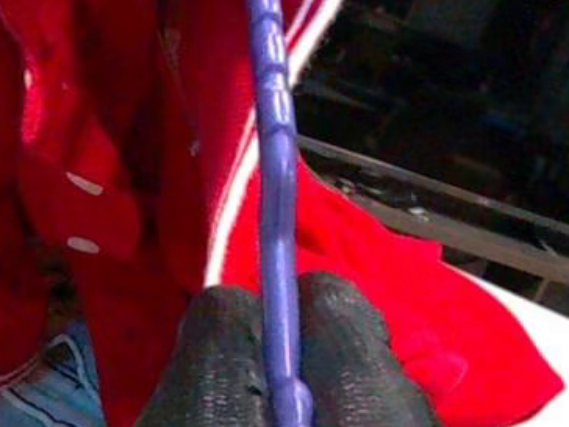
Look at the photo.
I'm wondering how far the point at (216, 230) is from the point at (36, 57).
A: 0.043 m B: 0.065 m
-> B: 0.065 m
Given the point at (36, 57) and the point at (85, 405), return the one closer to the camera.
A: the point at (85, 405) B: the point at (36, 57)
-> B: the point at (36, 57)
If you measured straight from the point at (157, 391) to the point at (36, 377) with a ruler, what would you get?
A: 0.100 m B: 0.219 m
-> B: 0.219 m
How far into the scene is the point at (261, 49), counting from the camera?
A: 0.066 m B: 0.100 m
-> B: 0.100 m
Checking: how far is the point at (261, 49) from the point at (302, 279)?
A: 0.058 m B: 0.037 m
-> B: 0.037 m
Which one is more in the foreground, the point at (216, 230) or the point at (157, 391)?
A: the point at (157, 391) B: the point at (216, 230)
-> A: the point at (157, 391)
